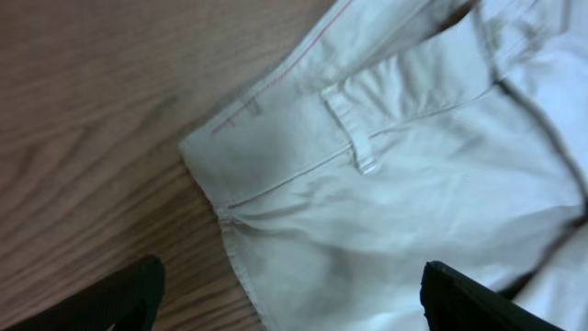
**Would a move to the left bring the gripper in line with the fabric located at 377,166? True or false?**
False

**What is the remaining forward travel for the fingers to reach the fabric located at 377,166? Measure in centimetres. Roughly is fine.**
11

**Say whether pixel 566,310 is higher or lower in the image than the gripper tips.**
Lower

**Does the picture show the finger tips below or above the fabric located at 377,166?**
Below

